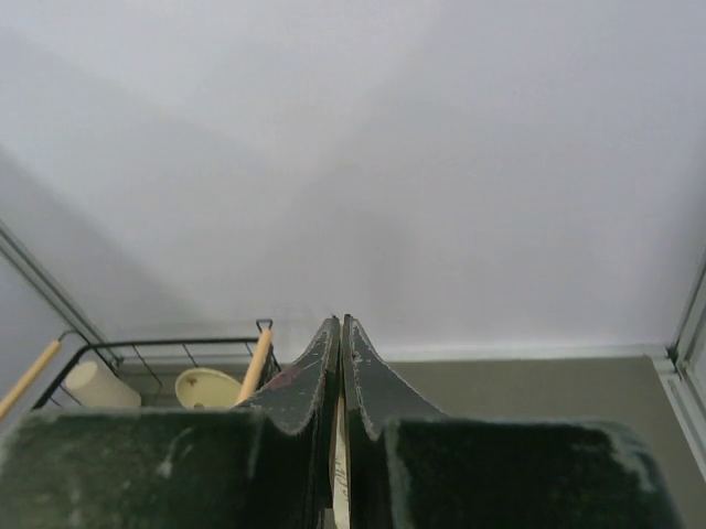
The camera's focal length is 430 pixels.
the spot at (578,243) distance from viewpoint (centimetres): 65.3
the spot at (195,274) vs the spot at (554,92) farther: spot at (195,274)
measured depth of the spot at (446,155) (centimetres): 60.0
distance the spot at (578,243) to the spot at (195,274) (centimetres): 67.1
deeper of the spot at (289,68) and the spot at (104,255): spot at (104,255)
